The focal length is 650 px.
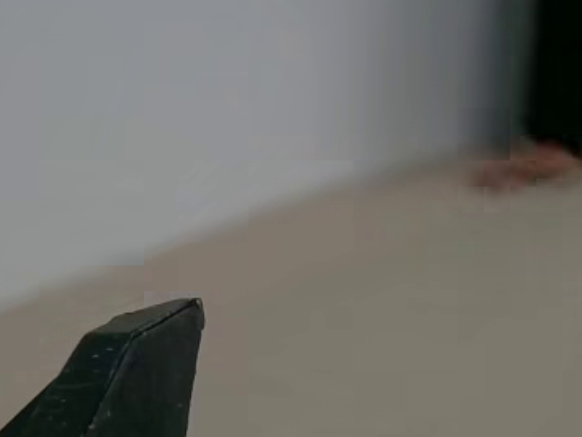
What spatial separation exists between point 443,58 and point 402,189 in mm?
243

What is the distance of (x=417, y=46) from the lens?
86.3 centimetres

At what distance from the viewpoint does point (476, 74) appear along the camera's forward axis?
93.9cm

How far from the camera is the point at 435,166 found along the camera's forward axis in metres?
0.81

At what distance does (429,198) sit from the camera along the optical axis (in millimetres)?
744

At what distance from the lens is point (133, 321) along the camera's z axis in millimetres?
91

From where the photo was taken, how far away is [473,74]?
3.067 ft

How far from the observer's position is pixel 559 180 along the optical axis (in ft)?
2.51

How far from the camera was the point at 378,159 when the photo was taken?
881 mm

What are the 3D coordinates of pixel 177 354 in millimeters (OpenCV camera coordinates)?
(-16, 20, 95)

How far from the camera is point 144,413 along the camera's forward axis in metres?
0.08

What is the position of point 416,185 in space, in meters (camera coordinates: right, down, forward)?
(0.152, -0.040, 0.773)

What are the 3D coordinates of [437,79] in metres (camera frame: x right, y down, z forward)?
(0.206, -0.196, 0.899)
